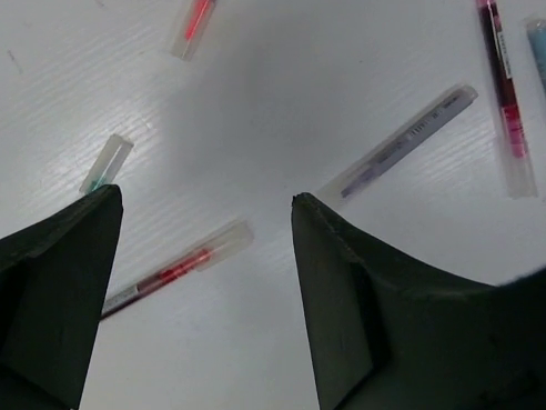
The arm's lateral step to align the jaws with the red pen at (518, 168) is 20.4cm right.
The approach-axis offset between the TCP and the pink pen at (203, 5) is 15.5cm.
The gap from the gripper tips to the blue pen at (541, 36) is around 25.7cm.
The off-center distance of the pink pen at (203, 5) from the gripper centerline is 0.7cm left.
